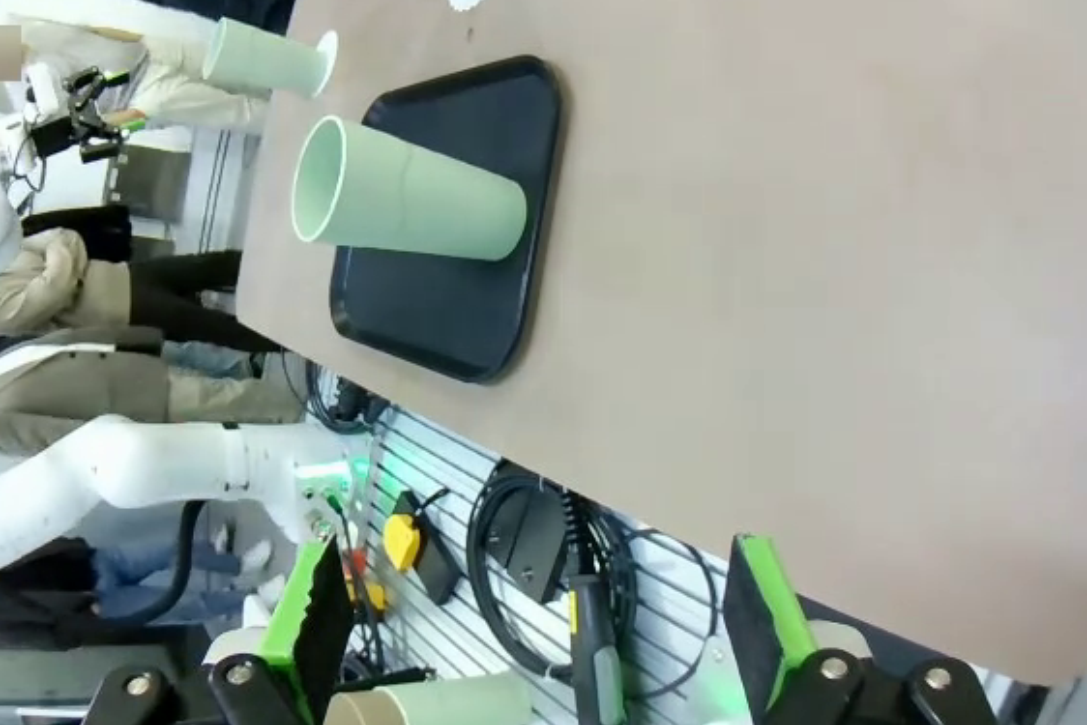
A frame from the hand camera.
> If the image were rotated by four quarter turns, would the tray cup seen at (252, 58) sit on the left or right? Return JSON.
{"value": "left"}
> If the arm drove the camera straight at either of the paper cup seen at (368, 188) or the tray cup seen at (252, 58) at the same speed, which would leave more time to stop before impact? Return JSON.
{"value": "the tray cup"}
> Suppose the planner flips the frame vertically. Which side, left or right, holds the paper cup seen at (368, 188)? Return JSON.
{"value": "left"}
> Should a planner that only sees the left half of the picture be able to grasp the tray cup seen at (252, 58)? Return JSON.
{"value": "yes"}
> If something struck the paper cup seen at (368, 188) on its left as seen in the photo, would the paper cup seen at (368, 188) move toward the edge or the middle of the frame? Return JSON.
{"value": "the middle"}
